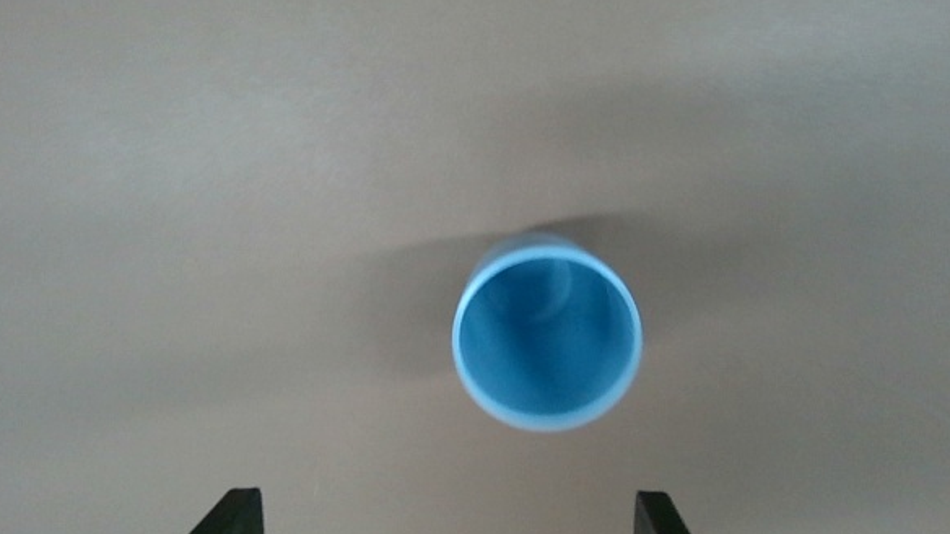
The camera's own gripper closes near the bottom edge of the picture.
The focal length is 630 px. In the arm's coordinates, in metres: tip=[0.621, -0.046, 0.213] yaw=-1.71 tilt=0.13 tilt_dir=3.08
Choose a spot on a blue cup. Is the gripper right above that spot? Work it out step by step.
Blue cup: pixel (545, 336)
Where the gripper would land: (466, 322)
Offset right in the picture ≈ 0.044 m
Offset up in the picture ≈ -0.004 m
Picture right, in the arm's axes = (cos(yaw), sin(yaw)) = (cos(-1.71), sin(-1.71)) = (-0.139, -0.990)
Picture up, in the arm's axes = (-sin(yaw), cos(yaw)) = (0.990, -0.139)
Move = offset right * picture right + offset up * picture up = 0.044 * (-0.139, -0.990) + (-0.004) * (0.990, -0.139) = (-0.010, -0.043) m
Goal = tip + move = (0.621, -0.046) + (-0.010, -0.043) = (0.611, -0.089) m
Length of the move = sqrt((-0.010)^2 + (-0.043)^2) = 0.044 m
Lined up (within 0.02 m)? 0.044 >= 0.02, so no
